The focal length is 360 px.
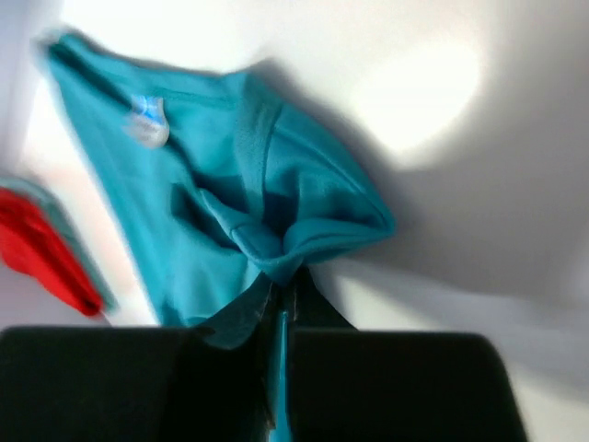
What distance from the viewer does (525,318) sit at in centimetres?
10.5

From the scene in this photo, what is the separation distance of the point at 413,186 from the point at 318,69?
1.84 inches

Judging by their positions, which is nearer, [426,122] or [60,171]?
[426,122]

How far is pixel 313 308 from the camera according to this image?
0.296 feet

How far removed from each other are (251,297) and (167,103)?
0.363 feet

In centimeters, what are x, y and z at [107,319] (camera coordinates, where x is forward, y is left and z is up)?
(58.8, 32.1, -16.7)

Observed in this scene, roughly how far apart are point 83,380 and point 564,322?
11.4 cm

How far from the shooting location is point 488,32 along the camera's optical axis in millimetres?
79

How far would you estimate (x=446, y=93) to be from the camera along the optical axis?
91mm

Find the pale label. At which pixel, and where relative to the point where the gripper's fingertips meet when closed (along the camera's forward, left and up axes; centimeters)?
(148, 121), offset (2.9, 7.0, 6.7)

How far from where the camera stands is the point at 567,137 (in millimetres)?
78

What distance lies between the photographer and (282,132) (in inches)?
4.87

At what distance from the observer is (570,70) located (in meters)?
0.073

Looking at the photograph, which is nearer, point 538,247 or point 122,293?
point 538,247

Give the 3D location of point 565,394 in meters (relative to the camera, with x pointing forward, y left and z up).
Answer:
(0.109, -0.080, -0.053)

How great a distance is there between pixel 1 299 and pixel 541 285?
0.848 metres

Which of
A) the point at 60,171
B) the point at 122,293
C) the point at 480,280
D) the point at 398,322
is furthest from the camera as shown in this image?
the point at 122,293

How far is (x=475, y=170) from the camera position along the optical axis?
95 millimetres
